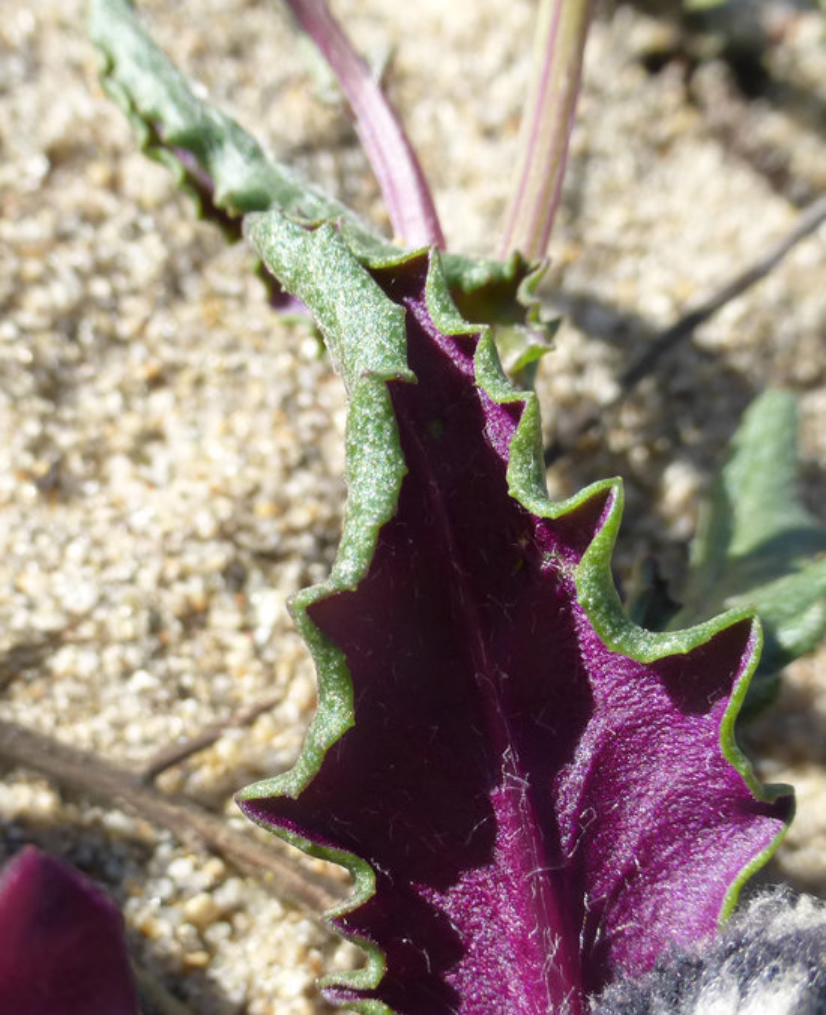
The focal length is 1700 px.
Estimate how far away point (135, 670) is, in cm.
12.0
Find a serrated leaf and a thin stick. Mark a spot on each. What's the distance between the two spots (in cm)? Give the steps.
Serrated leaf: at (497, 686), depth: about 9.6 cm
Thin stick: at (204, 739), depth: about 11.9 cm
Offset in the image plane: about 2.0 cm
Depth offset = 11.9 - 9.6 = 2.3 cm
Total distance = sqrt(offset in the image plane^2 + depth offset^2) = sqrt(2.0^2 + 2.3^2) = 3.0 cm
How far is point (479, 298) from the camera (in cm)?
11.0
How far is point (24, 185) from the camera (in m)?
0.133
